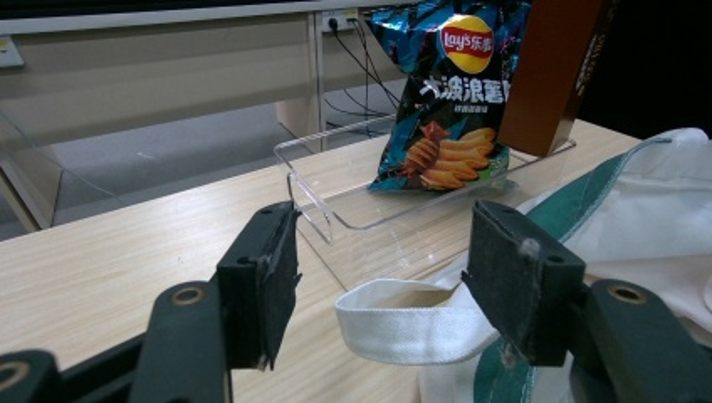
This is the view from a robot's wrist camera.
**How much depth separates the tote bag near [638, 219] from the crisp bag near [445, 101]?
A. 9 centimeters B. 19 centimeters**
A

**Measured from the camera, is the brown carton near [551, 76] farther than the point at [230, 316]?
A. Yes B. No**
A

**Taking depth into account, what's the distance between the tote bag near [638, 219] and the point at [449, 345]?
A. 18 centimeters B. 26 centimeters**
A

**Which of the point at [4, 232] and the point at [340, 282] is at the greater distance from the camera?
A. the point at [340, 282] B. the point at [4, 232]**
B

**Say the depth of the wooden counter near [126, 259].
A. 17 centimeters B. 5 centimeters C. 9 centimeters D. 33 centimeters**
D

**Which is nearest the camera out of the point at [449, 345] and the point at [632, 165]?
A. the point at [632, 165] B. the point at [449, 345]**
B

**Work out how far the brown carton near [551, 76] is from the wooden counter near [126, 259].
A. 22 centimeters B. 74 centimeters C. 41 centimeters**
C

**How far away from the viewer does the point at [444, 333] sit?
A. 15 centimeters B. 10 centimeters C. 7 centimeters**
A

